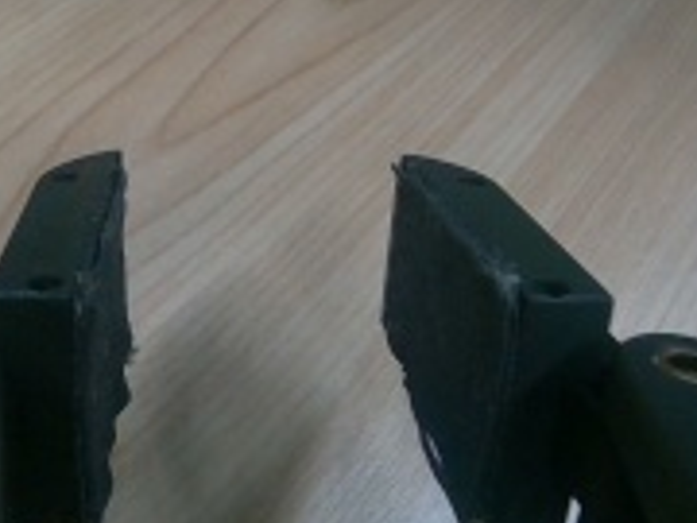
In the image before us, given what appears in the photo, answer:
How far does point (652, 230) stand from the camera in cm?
15.6

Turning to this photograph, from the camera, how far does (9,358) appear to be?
0.069 meters

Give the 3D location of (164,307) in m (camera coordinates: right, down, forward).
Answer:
(-0.027, 0.007, 0.121)

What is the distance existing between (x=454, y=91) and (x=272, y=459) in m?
0.078

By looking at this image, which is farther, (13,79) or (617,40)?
(617,40)

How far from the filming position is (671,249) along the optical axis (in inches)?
6.10

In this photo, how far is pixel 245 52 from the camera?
0.149 meters

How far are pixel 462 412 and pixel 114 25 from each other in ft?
0.313

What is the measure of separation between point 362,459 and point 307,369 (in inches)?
0.56

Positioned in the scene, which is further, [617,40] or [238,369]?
[617,40]

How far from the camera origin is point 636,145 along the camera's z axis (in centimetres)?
16.5

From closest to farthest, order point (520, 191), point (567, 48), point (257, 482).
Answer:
point (257, 482)
point (520, 191)
point (567, 48)

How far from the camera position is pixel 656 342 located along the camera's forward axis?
80mm

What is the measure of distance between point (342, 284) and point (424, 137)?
0.035 meters

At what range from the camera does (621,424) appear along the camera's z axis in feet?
0.244

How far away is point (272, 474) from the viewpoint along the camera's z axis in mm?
115

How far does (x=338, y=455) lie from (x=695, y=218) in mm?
81

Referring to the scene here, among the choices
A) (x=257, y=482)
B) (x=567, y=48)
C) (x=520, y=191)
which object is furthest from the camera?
(x=567, y=48)

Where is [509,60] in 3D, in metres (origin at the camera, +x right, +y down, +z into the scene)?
(0.030, -0.039, 0.167)

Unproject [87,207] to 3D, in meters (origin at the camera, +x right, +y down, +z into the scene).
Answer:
(-0.027, -0.006, 0.084)

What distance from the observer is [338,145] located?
0.477 feet

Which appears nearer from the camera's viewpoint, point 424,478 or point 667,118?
point 424,478
